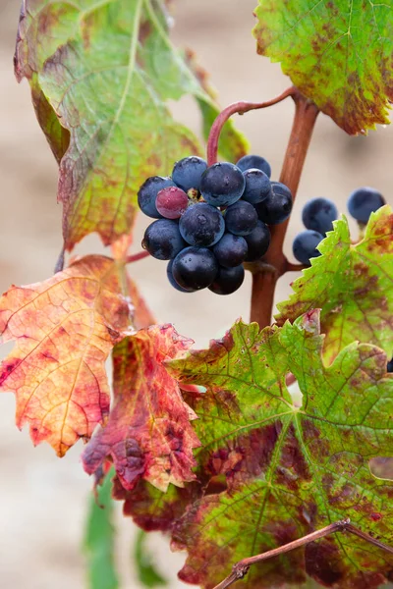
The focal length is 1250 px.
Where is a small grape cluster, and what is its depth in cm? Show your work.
Location: (212, 220)
Edge pixels: (155, 257), (279, 183)
Size in the image = sqrt((279 - 155)**2 + (257 - 183)**2) = 144 px
Real size ~ 4.7 cm
Depth = focal length * real size / size in the image = 1250 * 4.7 / 144 = 40.8 cm
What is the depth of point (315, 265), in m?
0.409
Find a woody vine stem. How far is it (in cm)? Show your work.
Location: (286, 177)
Edge pixels: (264, 326), (280, 94)
Size in the image = sqrt((280 - 264)**2 + (326 - 94)**2) = 233 px
Real size ~ 8.4 cm
Depth = focal length * real size / size in the image = 1250 * 8.4 / 233 = 45.1 cm
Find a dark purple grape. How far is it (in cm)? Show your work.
Location: (195, 268)
Edge pixels: (173, 277), (215, 259)
Size in the image = sqrt((215 - 173)**2 + (277 - 259)**2) = 46 px
Real size ~ 1.5 cm
Depth = focal length * real size / size in the image = 1250 * 1.5 / 46 = 40.8 cm
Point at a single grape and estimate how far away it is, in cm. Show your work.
Location: (222, 185)
Edge pixels: (203, 197), (240, 171)
Size in the image = sqrt((240 - 203)**2 + (197 - 171)**2) = 45 px
Real size ~ 1.4 cm
Depth = focal length * real size / size in the image = 1250 * 1.4 / 45 = 38.9 cm
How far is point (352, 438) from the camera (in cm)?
39.6
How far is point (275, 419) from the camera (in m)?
0.416
